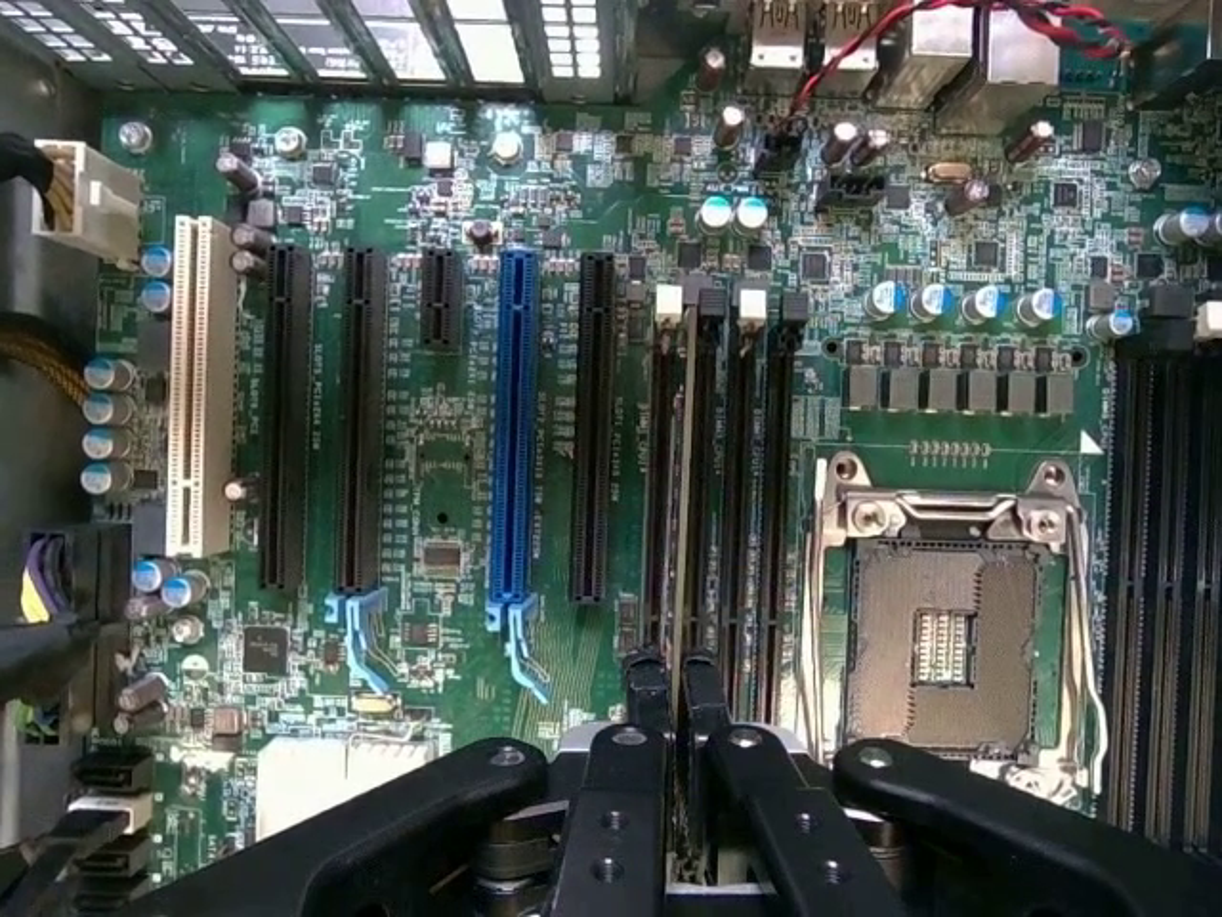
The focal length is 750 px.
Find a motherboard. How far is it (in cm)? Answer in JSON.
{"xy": [510, 396], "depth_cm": 19.3}
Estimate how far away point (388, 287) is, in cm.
20.0
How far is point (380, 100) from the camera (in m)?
0.200
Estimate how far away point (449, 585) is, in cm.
20.2
